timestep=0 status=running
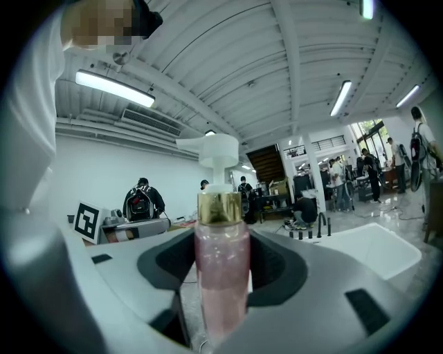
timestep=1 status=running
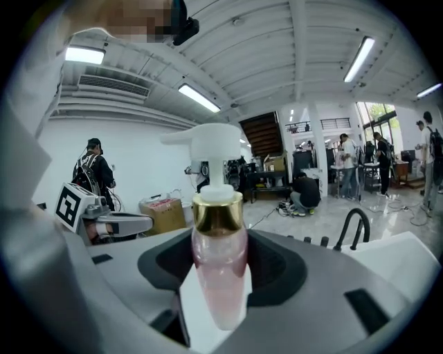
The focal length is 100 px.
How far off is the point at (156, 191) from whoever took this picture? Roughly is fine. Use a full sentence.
The distance from the camera to the point at (156, 191) is 2.3 metres.
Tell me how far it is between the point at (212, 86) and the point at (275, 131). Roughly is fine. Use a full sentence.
The point at (212, 86) and the point at (275, 131) are 3.1 metres apart.
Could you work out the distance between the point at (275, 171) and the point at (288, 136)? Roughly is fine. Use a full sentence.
The segment joining the point at (275, 171) and the point at (288, 136) has a length of 1.5 metres.
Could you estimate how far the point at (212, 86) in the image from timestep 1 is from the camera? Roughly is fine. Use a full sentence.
By my estimate, the point at (212, 86) in the image from timestep 1 is 1.7 metres from the camera.
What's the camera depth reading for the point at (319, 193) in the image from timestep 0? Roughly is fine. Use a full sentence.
The depth of the point at (319, 193) in the image from timestep 0 is 2.4 metres.
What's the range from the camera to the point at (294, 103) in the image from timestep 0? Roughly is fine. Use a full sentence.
Looking through the camera, the point at (294, 103) in the image from timestep 0 is about 1.8 metres away.
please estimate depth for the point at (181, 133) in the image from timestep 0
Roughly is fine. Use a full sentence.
The picture puts the point at (181, 133) in the image from timestep 0 at a depth of 2.6 metres.
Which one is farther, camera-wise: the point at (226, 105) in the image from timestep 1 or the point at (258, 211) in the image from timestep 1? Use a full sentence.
As for the point at (226, 105) in the image from timestep 1 and the point at (258, 211) in the image from timestep 1, the farther away is the point at (226, 105) in the image from timestep 1.
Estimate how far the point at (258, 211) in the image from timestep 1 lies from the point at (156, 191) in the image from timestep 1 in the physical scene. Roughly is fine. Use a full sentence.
The actual distance between the point at (156, 191) in the image from timestep 1 and the point at (258, 211) in the image from timestep 1 is close to 2.5 metres.
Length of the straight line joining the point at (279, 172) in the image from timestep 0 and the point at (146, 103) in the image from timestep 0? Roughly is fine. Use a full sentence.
A string stretched from the point at (279, 172) in the image from timestep 0 to the point at (146, 103) in the image from timestep 0 would measure 5.8 metres.
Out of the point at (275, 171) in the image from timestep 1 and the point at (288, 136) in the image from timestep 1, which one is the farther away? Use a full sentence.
Of the point at (275, 171) in the image from timestep 1 and the point at (288, 136) in the image from timestep 1, the camera is farther from the point at (288, 136) in the image from timestep 1.
